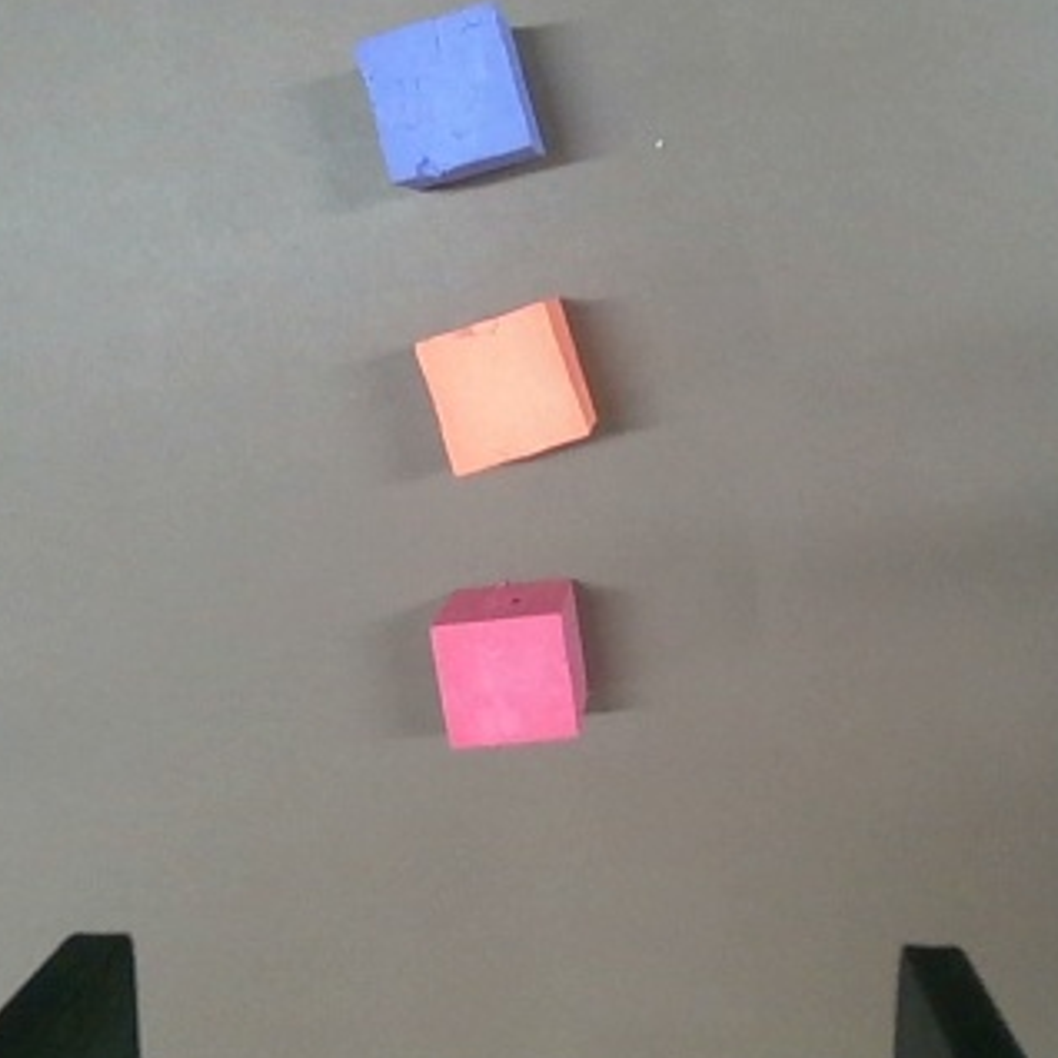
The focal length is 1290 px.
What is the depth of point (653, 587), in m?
0.627
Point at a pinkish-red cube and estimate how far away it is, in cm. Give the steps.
Location: (510, 663)
Endpoints: (501, 583), (516, 742)
Apparent size = √((516 − 501)² + (742 − 583)²) = 160 px
Real size ≈ 7.6 cm
Depth = focal length × real size / apparent size = 1290 × 7.6 / 160 = 61.3 cm
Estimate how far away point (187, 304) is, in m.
0.610
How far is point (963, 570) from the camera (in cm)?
61.6
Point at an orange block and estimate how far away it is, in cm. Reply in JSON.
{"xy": [510, 387], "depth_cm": 56.8}
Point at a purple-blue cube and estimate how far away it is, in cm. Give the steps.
Location: (454, 94)
Endpoints: (426, 18), (472, 178)
Apparent size = √((472 − 426)² + (178 − 18)²) = 166 px
Real size ≈ 6.6 cm
Depth = focal length × real size / apparent size = 1290 × 6.6 / 166 = 51.3 cm
